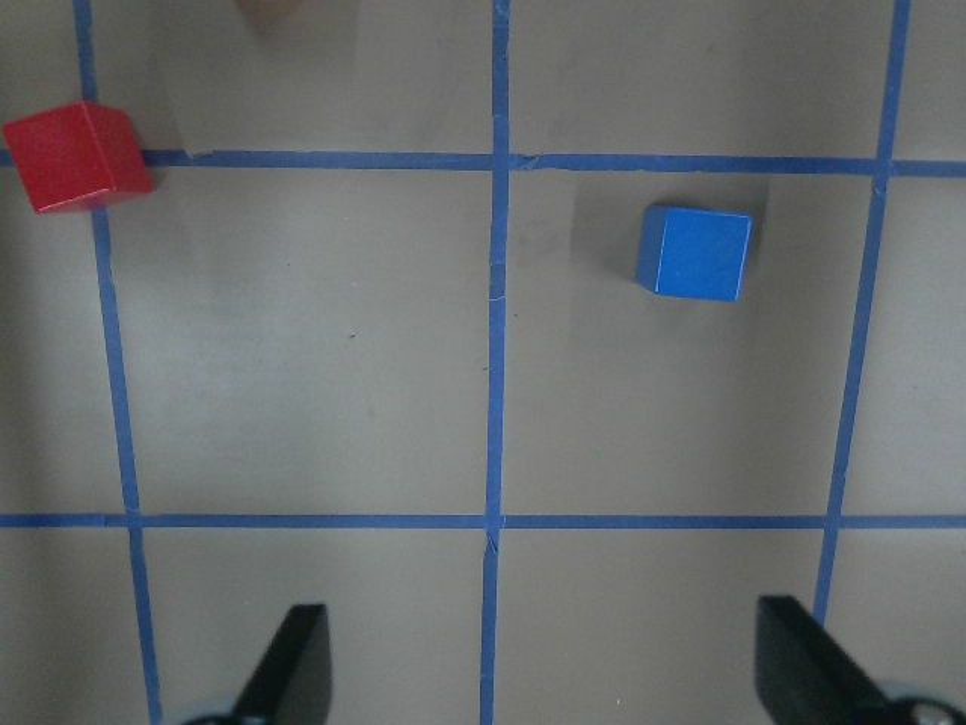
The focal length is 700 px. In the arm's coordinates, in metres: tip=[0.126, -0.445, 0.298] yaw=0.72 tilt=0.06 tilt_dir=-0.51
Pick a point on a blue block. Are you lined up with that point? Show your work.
Blue block: at (692, 248)
Going straight down, the gripper lands at: (495, 371)
Error right in the image ≈ 0.111 m
Error up in the image ≈ 0.078 m
Image right, in the arm's axes = (cos(yaw), sin(yaw)) = (cos(0.72), sin(0.72)) = (0.752, 0.659)
Image up, in the arm's axes = (-sin(yaw), cos(yaw)) = (-0.659, 0.752)
Move = error right × image right + error up × image up = 0.111 × (0.752, 0.659) + 0.078 × (-0.659, 0.752) = (0.032, 0.132) m
Goal = tip + move = (0.126, -0.445) + (0.032, 0.132) = (0.158, -0.313) m
Distance to move = √(0.032² + 0.132²) = 0.136 m
Lined up (within 0.02 m)? 0.136 ≥ 0.02, so no
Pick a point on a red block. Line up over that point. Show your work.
Red block: at (76, 151)
Going straight down, the gripper lands at: (495, 371)
Error right in the image ≈ -0.226 m
Error up in the image ≈ 0.137 m
Image right, in the arm's axes = (cos(yaw), sin(yaw)) = (cos(0.72), sin(0.72)) = (0.752, 0.659)
Image up, in the arm's axes = (-sin(yaw), cos(yaw)) = (-0.659, 0.752)
Move = error right × image right + error up × image up = -0.226 × (0.752, 0.659) + 0.137 × (-0.659, 0.752) = (-0.260, -0.046) m
Goal = tip + move = (0.126, -0.445) + (-0.260, -0.046) = (-0.134, -0.491) m
Distance to move = √((-0.260)² + (-0.046)²) = 0.264 m
Lined up before moving (within 0.02 m)? 0.264 ≥ 0.02, so no
